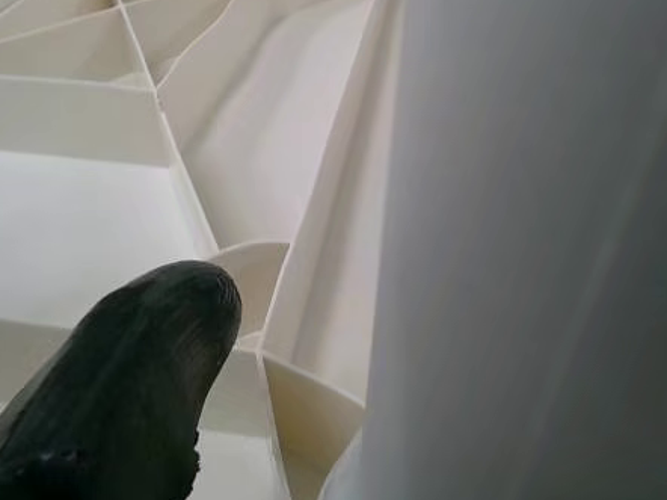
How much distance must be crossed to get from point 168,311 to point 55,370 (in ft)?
0.048

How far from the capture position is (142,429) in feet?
0.228

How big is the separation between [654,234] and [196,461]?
0.214ft

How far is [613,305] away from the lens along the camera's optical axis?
0.258 ft

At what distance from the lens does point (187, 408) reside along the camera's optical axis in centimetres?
7.9

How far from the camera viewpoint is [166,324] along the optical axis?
7.8 cm

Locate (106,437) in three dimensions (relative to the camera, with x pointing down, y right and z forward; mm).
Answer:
(19, -23, 65)

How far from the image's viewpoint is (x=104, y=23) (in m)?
0.261

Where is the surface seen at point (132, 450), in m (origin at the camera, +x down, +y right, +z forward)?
(0.021, -0.022, 0.068)

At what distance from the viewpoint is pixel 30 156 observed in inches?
9.23

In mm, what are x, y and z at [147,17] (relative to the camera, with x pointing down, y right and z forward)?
(-107, -85, 275)

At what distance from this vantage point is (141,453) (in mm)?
69

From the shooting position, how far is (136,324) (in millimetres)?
75

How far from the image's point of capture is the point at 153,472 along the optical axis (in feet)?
0.230
